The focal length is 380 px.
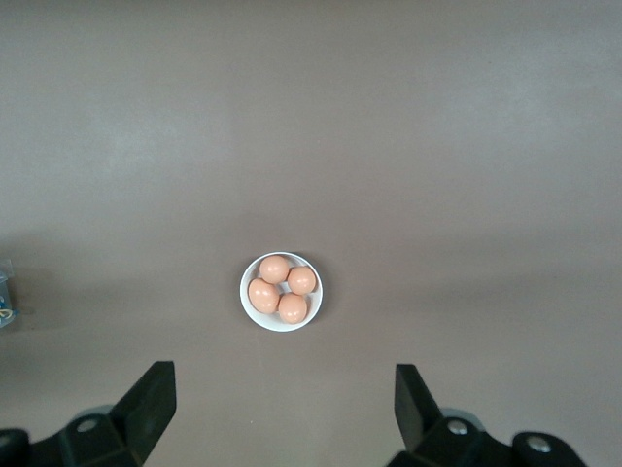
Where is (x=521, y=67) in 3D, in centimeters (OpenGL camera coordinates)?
(29.5, 23.7, -52.8)

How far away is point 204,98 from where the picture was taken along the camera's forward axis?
541 mm

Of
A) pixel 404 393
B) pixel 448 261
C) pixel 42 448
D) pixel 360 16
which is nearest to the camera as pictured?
pixel 42 448

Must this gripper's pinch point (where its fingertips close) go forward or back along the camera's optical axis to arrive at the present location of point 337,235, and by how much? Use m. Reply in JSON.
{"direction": "forward", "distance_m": 0.409}

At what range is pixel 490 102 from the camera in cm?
53.7

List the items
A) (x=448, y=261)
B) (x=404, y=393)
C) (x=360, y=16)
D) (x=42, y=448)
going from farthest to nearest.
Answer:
(x=448, y=261), (x=360, y=16), (x=404, y=393), (x=42, y=448)

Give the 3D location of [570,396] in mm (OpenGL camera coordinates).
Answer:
(425, -266, -614)

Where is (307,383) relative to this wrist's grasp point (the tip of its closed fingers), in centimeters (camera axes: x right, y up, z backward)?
(0.1, -18.5, -45.2)

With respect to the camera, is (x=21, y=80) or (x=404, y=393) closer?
(x=404, y=393)

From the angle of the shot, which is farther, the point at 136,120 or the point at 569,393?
the point at 569,393

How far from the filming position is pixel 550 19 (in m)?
0.517

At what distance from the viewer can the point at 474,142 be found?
547 millimetres

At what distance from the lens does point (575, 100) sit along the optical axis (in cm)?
53.5

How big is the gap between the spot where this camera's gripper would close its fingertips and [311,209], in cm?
41.5

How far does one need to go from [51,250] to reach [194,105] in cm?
32.2

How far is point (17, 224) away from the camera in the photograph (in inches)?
22.73

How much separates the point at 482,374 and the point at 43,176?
2.475 feet

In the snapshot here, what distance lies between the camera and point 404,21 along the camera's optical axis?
0.520 metres

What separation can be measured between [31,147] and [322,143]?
1.423 feet

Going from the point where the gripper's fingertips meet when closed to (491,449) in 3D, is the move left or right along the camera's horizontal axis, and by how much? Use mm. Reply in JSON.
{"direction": "right", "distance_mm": 59}

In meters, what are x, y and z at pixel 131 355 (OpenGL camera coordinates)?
(-0.298, -0.198, -0.612)

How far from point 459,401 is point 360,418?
0.166 metres

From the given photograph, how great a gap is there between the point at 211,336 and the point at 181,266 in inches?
4.85

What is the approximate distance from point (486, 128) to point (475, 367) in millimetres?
374

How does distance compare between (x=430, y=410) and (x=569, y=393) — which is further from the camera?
(x=569, y=393)

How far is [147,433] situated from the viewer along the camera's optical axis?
0.123 m

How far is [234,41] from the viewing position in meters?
0.528
